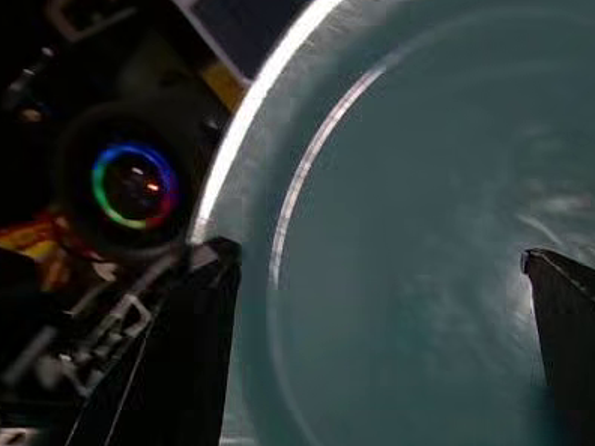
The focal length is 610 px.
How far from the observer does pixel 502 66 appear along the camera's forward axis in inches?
6.42

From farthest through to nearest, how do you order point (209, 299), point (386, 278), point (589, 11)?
point (386, 278) → point (589, 11) → point (209, 299)

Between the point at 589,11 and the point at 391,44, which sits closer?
the point at 589,11

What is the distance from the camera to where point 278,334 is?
0.189 meters

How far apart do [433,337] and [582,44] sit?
0.275 ft

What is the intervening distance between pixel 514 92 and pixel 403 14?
4.1cm

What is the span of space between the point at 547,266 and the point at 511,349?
0.042 meters

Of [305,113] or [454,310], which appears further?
[305,113]

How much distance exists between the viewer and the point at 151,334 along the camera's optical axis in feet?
0.276

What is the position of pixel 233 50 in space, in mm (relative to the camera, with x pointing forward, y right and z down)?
(506, -54, -146)

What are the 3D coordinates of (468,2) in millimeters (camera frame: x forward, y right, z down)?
(163, 48, -62)

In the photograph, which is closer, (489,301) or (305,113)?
(489,301)

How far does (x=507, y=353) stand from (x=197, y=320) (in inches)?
3.23

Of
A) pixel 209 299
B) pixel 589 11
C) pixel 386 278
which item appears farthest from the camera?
pixel 386 278

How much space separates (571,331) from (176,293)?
0.200 feet

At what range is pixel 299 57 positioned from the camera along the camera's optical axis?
0.641ft

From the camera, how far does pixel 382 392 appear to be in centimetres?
15.8

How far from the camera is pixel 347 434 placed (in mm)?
161

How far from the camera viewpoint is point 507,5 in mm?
155

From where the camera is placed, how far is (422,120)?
179 millimetres

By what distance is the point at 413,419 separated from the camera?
152 millimetres

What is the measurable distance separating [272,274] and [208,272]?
9.6 centimetres

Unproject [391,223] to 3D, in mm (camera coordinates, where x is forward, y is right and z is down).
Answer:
(181, 28, 0)
